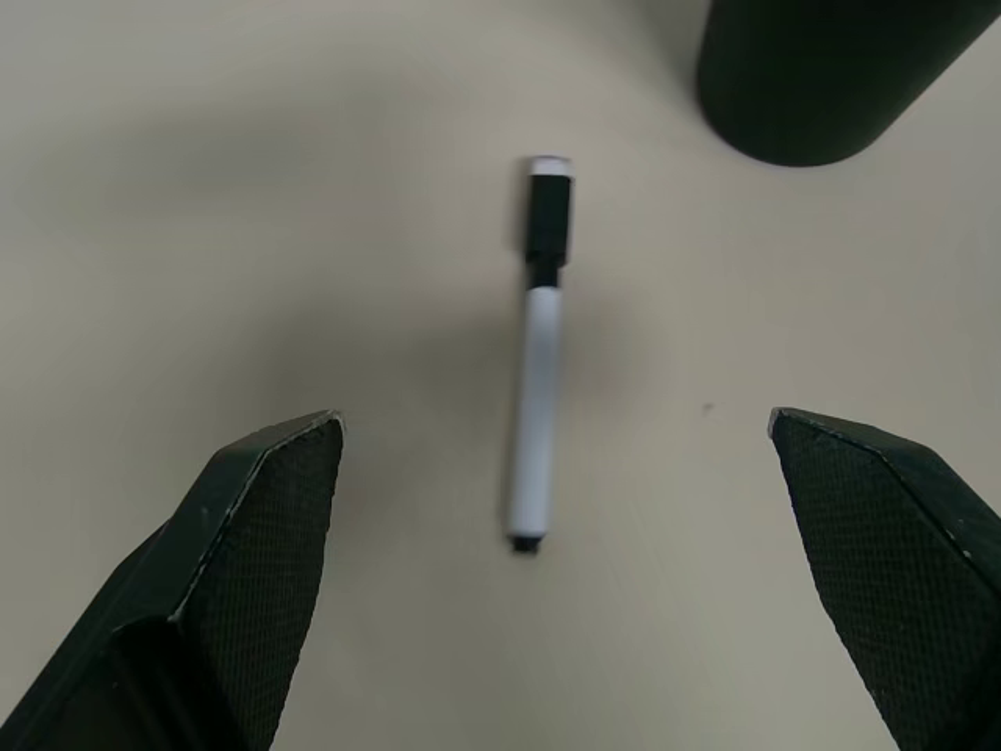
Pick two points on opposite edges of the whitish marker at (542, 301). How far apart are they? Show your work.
Physical span ~ 11.3 cm
Opposite edges: (525, 553), (553, 157)
Span in pixels = sqrt((553 - 525)**2 + (553 - 157)**2) = 397 px
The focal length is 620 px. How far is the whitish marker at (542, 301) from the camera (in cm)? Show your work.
Depth = focal length * physical span / span in pixels = 620 * 11.3 / 397 = 17.6 cm
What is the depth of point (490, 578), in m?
0.15
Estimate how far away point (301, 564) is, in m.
0.08
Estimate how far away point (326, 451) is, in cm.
9.4
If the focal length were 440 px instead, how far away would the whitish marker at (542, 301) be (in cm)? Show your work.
Depth = focal length * physical span / span in pixels = 440 * 11.3 / 397 = 12.5 cm
